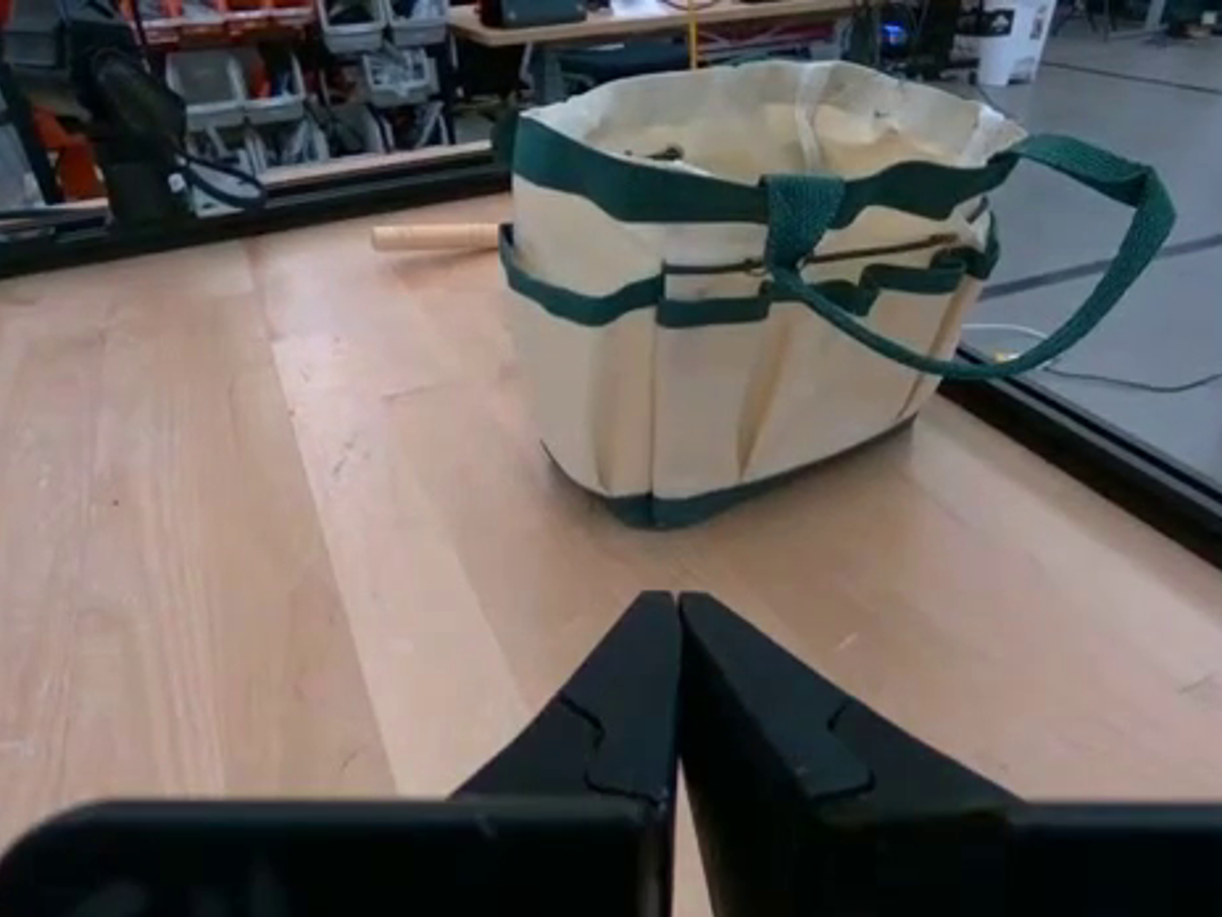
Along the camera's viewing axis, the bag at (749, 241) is 26 cm out.
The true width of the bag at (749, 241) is 19 cm.
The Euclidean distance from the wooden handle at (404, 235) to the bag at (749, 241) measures 40 cm.
